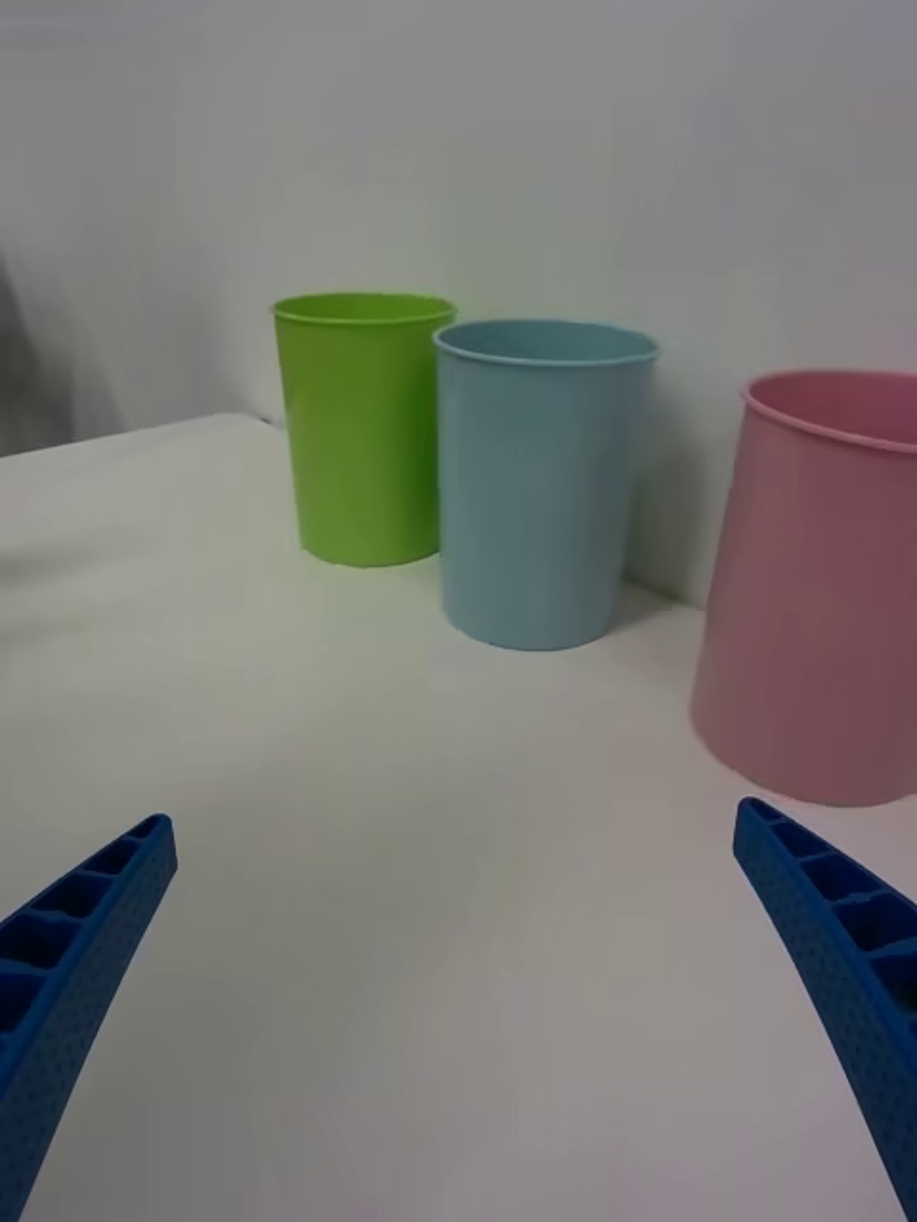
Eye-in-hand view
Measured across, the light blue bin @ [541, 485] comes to 14 cm.
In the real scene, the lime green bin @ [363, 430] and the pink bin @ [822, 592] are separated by 39 cm, point to point.
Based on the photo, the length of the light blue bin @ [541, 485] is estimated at 27 cm.
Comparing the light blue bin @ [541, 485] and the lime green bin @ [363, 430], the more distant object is the lime green bin.
